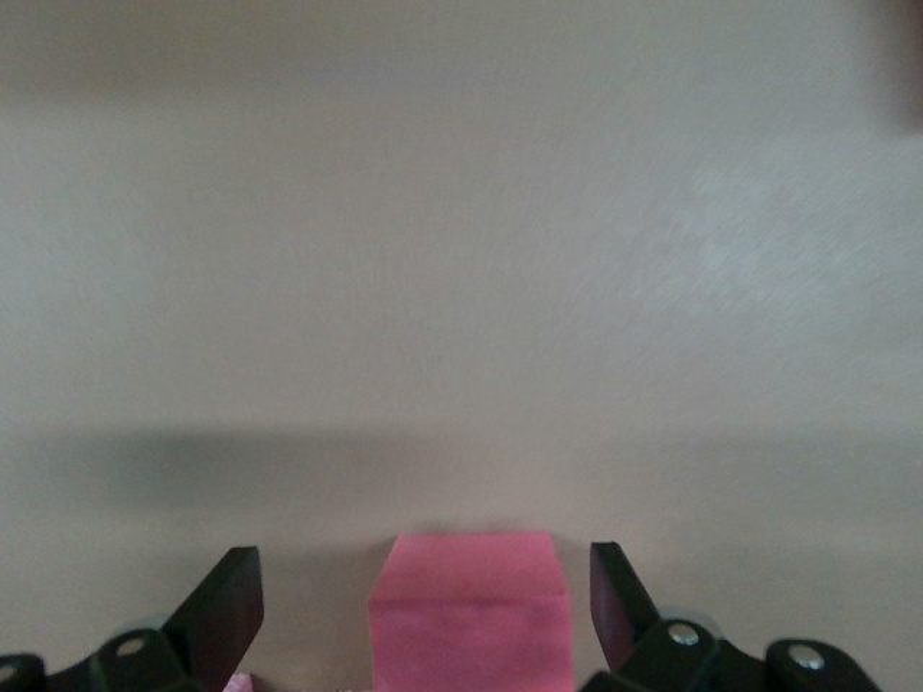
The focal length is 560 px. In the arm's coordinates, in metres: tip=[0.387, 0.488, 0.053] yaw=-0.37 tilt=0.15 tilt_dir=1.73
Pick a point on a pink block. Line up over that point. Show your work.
Pink block: at (469, 611)
Spot straight below the gripper: (447, 501)
Gap right in the picture ≈ 0.012 m
Gap up in the picture ≈ -0.018 m
Picture right, in the arm's axes = (cos(yaw), sin(yaw)) = (cos(-0.37), sin(-0.37)) = (0.932, -0.362)
Picture up, in the arm's axes = (-sin(yaw), cos(yaw)) = (0.362, 0.932)
Move = gap right * picture right + gap up * picture up = 0.012 * (0.932, -0.362) + (-0.018) * (0.362, 0.932) = (0.005, -0.021) m
New position = tip + move = (0.387, 0.488) + (0.005, -0.021) = (0.392, 0.467) m
Distance to move = sqrt(0.005^2 + (-0.021)^2) = 0.022 m
Lined up before moving (within 0.02 m)? 0.022 >= 0.02, so no
